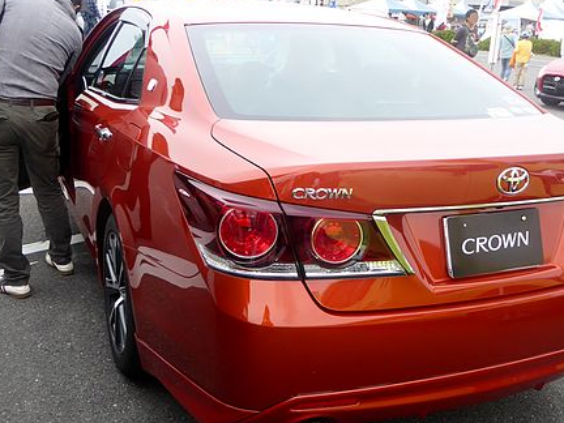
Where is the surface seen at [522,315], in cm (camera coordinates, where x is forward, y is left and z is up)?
(206, -72, -31)

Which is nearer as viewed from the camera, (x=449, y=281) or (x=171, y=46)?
(x=449, y=281)

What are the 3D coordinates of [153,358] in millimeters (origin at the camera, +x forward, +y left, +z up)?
(2397, 441, -504)

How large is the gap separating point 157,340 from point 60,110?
2.05 m

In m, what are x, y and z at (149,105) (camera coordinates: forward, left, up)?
(2.66, 0.50, 0.41)

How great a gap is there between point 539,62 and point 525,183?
3346cm

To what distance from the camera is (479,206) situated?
6.55 ft

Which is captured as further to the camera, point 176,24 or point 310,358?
point 176,24

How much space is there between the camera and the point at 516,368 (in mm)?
2124

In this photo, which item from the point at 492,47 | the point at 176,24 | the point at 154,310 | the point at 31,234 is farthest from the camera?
the point at 492,47

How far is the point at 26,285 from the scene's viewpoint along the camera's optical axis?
12.6 feet

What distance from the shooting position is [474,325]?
2.00 meters

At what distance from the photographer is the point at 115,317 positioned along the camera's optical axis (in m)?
2.99

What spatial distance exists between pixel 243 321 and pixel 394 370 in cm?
46

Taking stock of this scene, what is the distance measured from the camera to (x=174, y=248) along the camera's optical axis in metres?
2.11

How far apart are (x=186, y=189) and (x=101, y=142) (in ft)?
3.82

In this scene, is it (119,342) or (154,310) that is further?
(119,342)

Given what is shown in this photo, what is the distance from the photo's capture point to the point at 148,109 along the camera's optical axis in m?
2.65

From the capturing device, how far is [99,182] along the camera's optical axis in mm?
3045

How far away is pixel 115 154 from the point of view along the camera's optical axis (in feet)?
9.17

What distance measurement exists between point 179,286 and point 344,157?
2.06 ft

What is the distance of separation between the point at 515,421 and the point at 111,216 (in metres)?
1.82

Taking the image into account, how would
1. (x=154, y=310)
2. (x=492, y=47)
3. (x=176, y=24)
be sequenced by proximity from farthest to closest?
(x=492, y=47) → (x=176, y=24) → (x=154, y=310)
